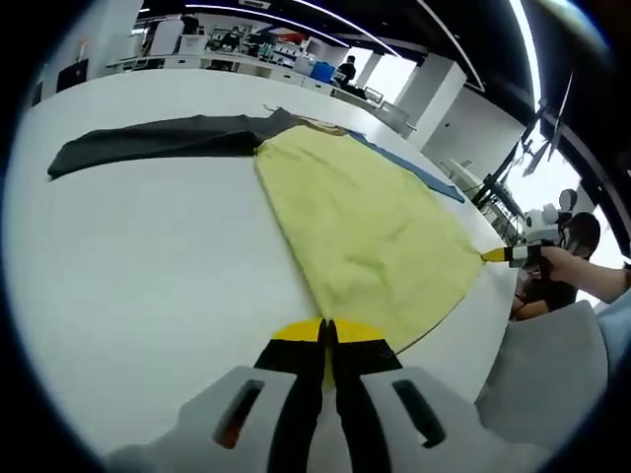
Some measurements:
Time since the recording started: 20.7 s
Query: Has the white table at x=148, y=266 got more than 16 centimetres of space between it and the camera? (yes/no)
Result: no
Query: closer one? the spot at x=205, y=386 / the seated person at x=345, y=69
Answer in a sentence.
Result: The spot at x=205, y=386 is closest.
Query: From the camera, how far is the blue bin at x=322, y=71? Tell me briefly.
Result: Around 194.5 centimetres.
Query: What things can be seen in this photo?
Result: A shirt with a yellow body, a white table, gripper jaws, a second gripper held in a hand, people in the background and ceiling lights.
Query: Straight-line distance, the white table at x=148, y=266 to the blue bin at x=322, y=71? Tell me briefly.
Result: Around 268.7 centimetres, point to point.
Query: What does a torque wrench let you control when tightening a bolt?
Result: The amount of torque applied
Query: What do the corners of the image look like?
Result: The corners are dark, as the picture has a rounded, wide-angle view.
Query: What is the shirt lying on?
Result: The shirt is lying on the white table.
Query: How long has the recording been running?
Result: The recording has been running for 20.7 s.
